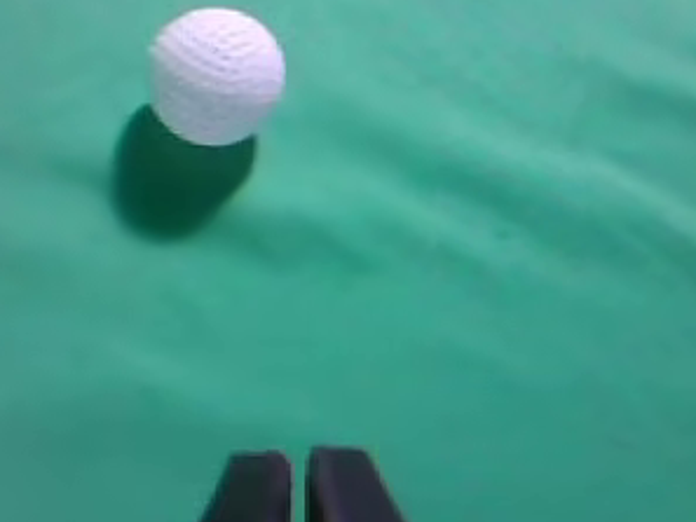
distance camera to the spot at pixel column 544, row 193 = 35.3 centimetres
the spot at pixel column 666, row 413 → the spot at pixel column 205, row 396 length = 13.0 centimetres
depth margin the spot at pixel column 594, row 29 over the spot at pixel column 205, row 396 = 7.0 centimetres
the spot at pixel column 610, row 385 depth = 33.2 centimetres
the spot at pixel column 654, row 443 depth (from camera) = 32.7 centimetres
